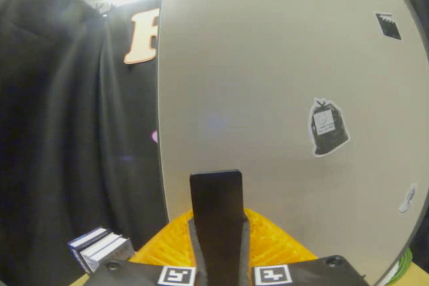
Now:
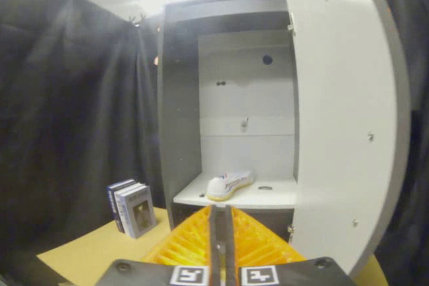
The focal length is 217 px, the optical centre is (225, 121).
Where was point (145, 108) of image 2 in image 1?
[111, 123]
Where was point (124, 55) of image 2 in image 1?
[84, 51]
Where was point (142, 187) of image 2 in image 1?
[119, 241]
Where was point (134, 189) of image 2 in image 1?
[108, 247]
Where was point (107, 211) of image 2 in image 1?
[77, 262]
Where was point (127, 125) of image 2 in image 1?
[87, 147]
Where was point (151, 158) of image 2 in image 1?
[122, 190]
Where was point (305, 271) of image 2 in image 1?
on the gripper
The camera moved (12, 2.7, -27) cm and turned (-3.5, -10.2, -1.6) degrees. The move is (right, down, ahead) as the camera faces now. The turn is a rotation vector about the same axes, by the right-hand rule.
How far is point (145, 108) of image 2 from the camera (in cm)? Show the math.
Same point in image 1: (111, 123)
Lens distortion: too large to triangulate
Estimated depth: about 109.0 cm
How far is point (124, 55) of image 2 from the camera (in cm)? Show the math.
Same point in image 1: (84, 51)
Lens distortion: too large to triangulate
Estimated depth: about 98.2 cm
